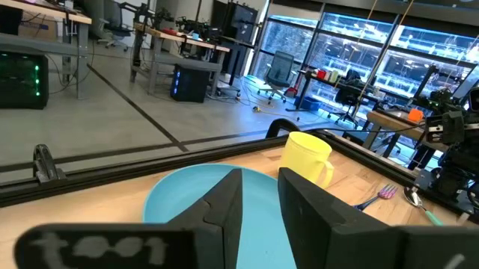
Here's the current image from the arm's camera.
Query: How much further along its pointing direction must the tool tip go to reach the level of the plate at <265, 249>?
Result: about 14.8 cm
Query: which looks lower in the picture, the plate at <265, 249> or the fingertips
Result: the plate at <265, 249>
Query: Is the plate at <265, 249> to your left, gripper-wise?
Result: no
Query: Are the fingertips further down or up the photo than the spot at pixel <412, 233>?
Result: up
